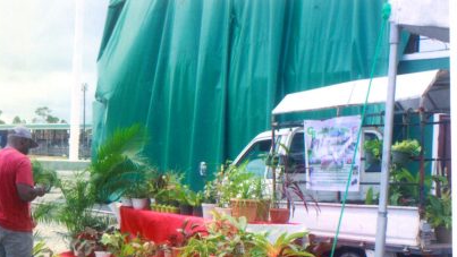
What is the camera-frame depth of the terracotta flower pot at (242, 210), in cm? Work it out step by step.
Opposite edges: (230, 210), (257, 210)
Actual size parallel to the image plane ≈ 22.1 cm
Size in the image = 257 − 230 = 27 px
Focal length ≈ 780 px
Distance = focal length × actual size ÷ size in the image = 780 × 22.1 ÷ 27 = 638.4 cm
